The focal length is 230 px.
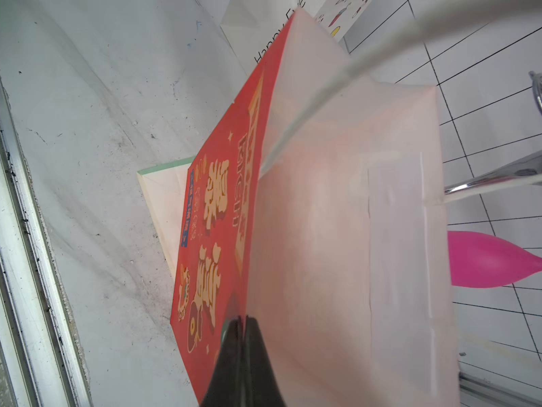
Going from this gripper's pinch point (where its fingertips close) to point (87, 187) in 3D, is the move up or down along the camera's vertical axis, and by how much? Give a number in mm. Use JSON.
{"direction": "up", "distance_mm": 70}

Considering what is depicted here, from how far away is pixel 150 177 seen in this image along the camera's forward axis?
31.1 centimetres

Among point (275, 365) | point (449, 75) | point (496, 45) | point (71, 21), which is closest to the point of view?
point (275, 365)

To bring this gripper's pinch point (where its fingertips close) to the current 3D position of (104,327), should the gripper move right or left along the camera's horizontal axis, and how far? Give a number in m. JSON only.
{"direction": "left", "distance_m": 0.194}

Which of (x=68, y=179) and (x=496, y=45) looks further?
(x=496, y=45)

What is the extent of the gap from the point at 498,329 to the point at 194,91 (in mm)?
772

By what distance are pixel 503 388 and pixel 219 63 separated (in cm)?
87.9

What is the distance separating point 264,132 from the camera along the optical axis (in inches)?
3.68

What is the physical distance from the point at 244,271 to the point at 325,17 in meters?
0.396

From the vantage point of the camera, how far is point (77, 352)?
23.9 cm

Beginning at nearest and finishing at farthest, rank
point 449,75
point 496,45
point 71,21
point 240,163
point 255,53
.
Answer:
point 240,163 → point 71,21 → point 255,53 → point 496,45 → point 449,75

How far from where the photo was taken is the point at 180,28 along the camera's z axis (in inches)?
14.89

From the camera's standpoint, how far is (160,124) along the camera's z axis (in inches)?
13.08

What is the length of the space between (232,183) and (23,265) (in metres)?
0.295

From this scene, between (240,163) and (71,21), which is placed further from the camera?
(71,21)

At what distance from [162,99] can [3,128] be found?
0.196m

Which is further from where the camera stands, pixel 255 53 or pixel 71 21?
pixel 255 53

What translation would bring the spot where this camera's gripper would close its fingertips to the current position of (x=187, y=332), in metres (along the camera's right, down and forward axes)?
(-0.046, 0.033, 0.057)

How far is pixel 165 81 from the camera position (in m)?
0.348

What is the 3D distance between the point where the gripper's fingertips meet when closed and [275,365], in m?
0.119

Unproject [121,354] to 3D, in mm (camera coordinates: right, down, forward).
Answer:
(-188, 176, 261)

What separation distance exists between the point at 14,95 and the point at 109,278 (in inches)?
9.54

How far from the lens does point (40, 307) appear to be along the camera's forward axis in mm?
227

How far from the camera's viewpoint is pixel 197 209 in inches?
6.99

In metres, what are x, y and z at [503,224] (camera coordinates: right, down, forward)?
(0.451, 0.039, 0.514)

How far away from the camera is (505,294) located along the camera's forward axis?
53.9 centimetres

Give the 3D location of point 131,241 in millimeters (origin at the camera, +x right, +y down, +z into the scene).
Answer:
(-190, 48, 287)
